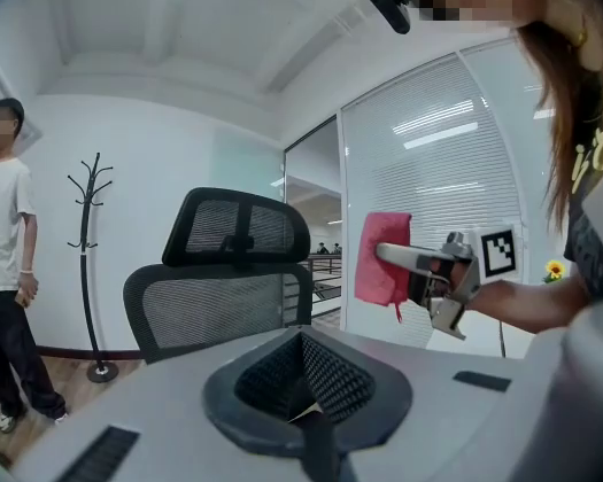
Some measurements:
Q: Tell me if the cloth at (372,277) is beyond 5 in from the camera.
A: yes
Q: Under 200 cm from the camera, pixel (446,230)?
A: yes
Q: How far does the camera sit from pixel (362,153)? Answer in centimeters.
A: 122.9 cm
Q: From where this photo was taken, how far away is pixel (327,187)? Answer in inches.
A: 62.3 in
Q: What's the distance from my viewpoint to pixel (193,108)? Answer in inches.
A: 55.4 in
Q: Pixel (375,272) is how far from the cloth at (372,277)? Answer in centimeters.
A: 0.8 cm
